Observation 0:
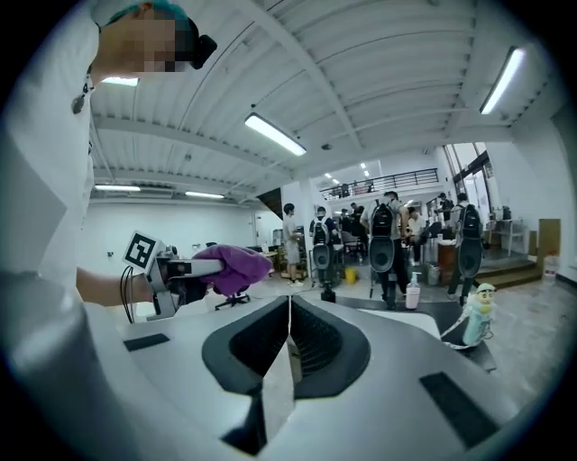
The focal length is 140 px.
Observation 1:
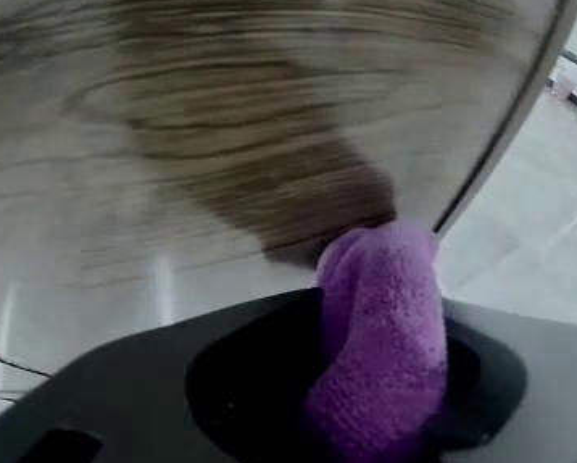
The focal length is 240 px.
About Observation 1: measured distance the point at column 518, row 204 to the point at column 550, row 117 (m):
1.37
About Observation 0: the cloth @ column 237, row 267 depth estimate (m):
0.24
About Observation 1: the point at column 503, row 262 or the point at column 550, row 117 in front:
point at column 503, row 262
